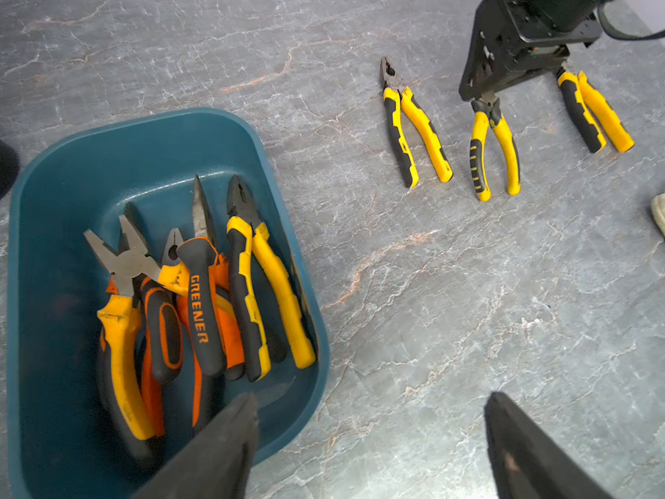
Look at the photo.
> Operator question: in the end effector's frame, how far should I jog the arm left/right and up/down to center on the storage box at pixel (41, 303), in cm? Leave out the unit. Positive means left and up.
20.1, -2.2
